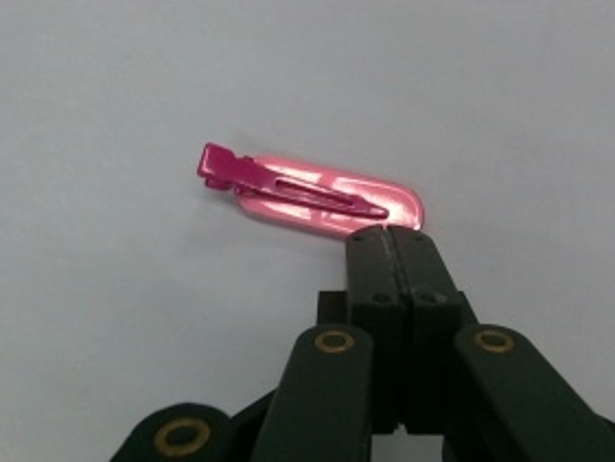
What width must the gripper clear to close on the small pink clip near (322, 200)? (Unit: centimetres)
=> Close to 1.5 centimetres.
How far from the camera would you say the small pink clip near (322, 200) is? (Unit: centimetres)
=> Its depth is about 11.4 centimetres.
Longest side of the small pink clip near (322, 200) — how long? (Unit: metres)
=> Looks like 0.053 metres.
